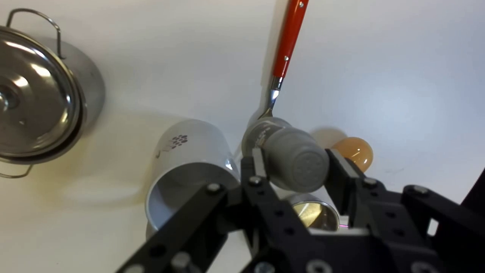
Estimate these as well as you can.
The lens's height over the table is 29.0 centimeters.
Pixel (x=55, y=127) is 7.5 centimeters above the table.
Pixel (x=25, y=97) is 8.0 centimeters above the table.
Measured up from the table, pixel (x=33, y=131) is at 7.7 centimeters.
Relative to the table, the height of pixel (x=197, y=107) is 0.0 centimeters.
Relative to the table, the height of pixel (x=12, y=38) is 7.7 centimeters.
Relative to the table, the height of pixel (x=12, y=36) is 7.7 centimeters.
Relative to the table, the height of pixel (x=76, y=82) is 7.1 centimeters.
